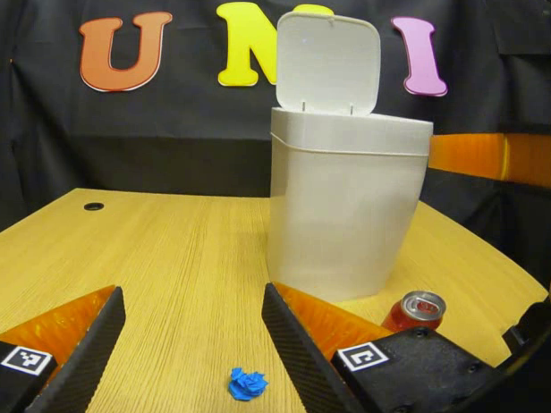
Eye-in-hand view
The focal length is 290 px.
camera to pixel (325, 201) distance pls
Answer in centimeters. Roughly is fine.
30 centimeters
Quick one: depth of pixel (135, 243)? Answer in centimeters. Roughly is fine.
46 centimeters
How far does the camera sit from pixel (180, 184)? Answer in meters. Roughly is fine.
0.73 meters
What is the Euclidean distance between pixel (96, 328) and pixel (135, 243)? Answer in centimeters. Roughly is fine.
41 centimeters
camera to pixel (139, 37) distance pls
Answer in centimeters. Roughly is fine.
58 centimeters
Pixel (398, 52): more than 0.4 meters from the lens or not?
Yes
